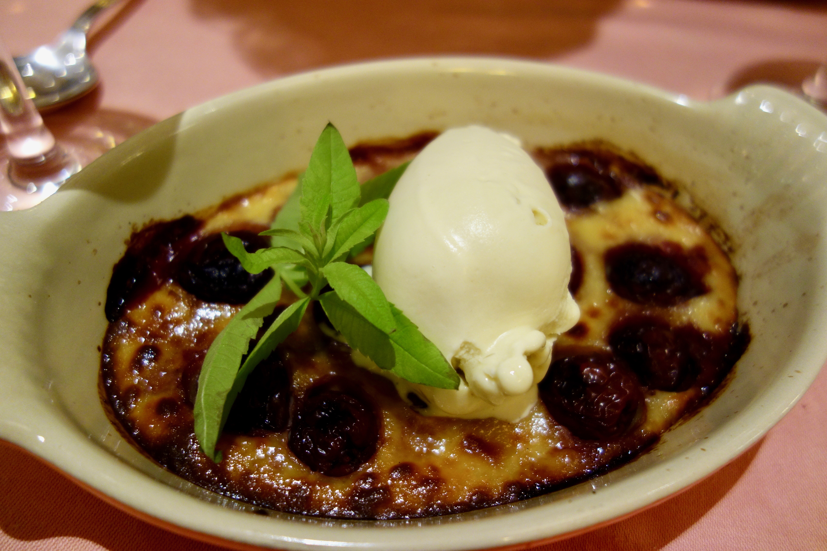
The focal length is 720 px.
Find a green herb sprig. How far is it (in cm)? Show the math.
Position in the image: (318, 265)
Edges: (219, 461), (400, 166)
Size in the image = √((400 - 219)² + (461 - 166)²) = 346 px
Physical size ≈ 6.9 cm
Distance = focal length · physical size / size in the image = 720 · 6.9 / 346 = 14.4 cm
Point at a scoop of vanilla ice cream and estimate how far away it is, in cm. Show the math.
Position in the image: (480, 270)
Edges: (460, 129), (497, 416)
Size in the image = √((497 - 460)² + (416 - 129)²) = 289 px
Physical size ≈ 5.9 cm
Distance = focal length · physical size / size in the image = 720 · 5.9 / 289 = 14.7 cm
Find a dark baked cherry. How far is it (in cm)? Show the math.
Position in the image: (593, 396)
Edges: (543, 379), (644, 414)
Size in the image = √((644 - 543)² + (414 - 379)²) = 107 px
Physical size ≈ 2.2 cm
Distance = focal length · physical size / size in the image = 720 · 2.2 / 107 = 14.8 cm
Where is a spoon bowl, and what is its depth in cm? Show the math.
Position in the image: (58, 71)
Edges: (29, 93), (85, 49)
Size in the image = √((85 - 29)² + (93 - 49)²) = 71 px
Physical size ≈ 2.3 cm
Distance = focal length · physical size / size in the image = 720 · 2.3 / 71 = 23.3 cm
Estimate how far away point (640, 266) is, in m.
0.167
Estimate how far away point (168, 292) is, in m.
0.164
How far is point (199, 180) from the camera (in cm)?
17.6
